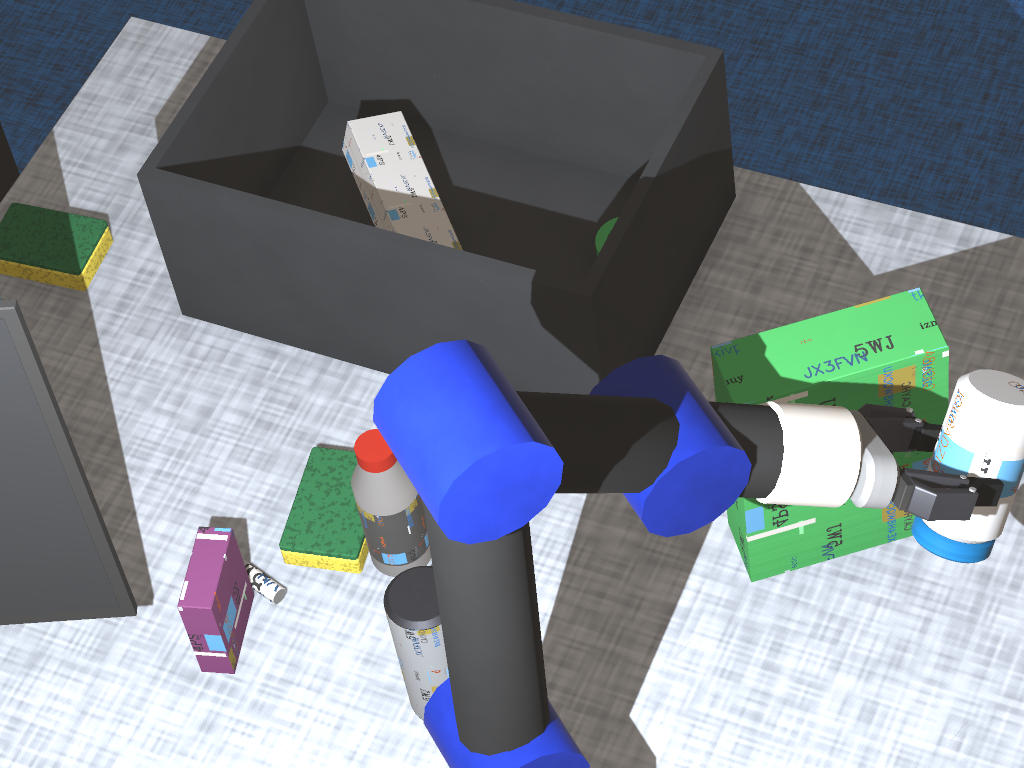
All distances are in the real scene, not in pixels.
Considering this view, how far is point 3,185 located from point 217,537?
1545mm

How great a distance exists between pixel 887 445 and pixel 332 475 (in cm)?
47.0

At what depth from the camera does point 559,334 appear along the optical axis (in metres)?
2.139

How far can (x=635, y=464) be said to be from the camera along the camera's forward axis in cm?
175.3

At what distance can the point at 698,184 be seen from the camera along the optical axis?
88.71 inches

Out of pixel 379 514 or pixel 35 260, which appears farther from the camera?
pixel 35 260

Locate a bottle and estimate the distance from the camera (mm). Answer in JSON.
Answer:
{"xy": [388, 507], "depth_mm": 2091}

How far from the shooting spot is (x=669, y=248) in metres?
2.228

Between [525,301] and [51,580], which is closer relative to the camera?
[51,580]

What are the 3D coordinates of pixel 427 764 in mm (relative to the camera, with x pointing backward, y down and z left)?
(-2058, 271, 60)

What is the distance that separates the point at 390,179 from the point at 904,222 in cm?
41.4

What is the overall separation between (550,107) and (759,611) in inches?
19.06

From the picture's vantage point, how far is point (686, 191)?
2230 mm

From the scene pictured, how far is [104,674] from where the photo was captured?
84.19 inches

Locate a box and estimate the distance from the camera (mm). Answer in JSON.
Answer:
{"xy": [216, 600], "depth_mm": 2068}

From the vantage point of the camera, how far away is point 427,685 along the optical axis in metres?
2.030

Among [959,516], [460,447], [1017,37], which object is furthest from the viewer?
[1017,37]

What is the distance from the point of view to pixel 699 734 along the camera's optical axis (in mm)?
2047

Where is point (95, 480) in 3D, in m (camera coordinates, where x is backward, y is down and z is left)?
(-2.252, 0.075, 0.324)
